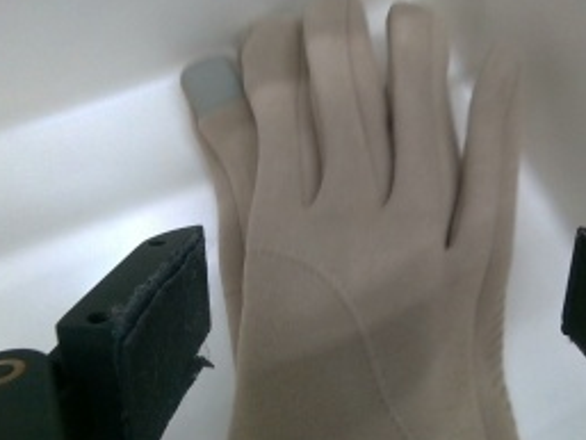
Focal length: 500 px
(1) i need the depth for the box at <33, 181>
I need it in mm. No need to be exact.
Solution: 199 mm
(2) i need the depth for the beige glove at <363, 235>
I need it in mm. No need to be exact.
Solution: 174 mm
(3) i need the depth for pixel <329, 178>
I need it in mm. No need to be exact.
Solution: 182 mm
